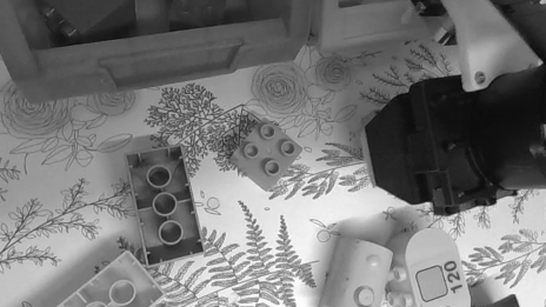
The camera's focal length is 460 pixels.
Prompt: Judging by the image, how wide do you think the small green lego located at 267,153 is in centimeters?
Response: 3.2 cm.

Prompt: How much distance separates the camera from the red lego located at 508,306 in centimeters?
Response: 30.1 cm.

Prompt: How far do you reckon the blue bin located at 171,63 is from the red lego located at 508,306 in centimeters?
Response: 26.0 cm.

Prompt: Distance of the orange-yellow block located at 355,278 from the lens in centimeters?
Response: 26.9 cm.

